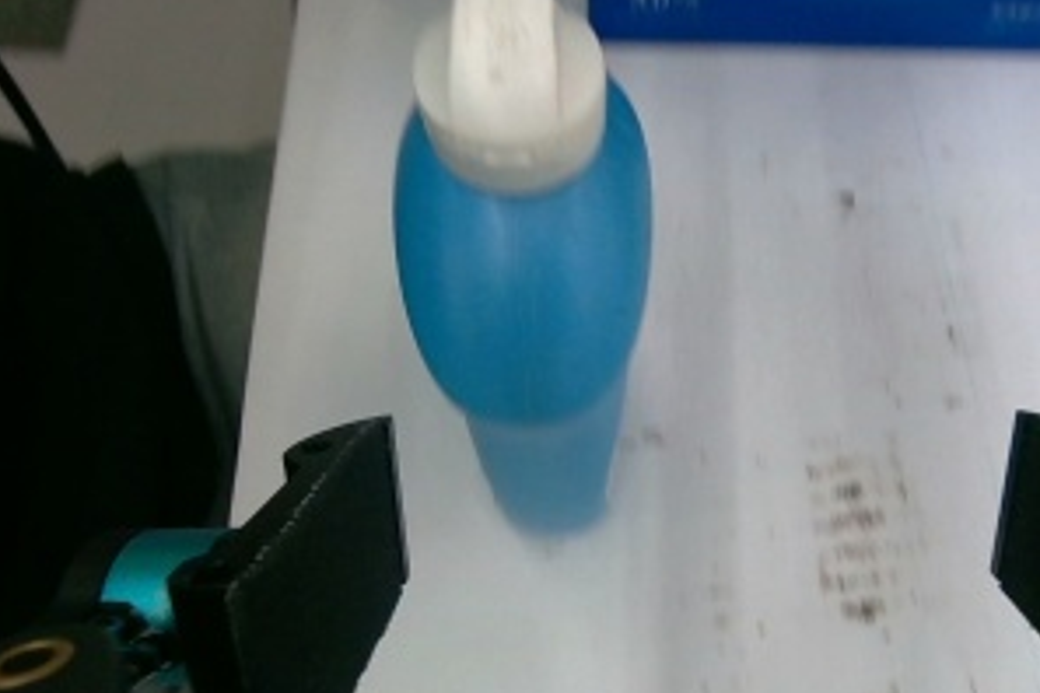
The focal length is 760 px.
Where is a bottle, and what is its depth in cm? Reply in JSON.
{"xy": [523, 162], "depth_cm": 13.0}
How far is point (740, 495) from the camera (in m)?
0.297
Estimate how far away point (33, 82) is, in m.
1.086
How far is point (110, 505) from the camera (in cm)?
34.7
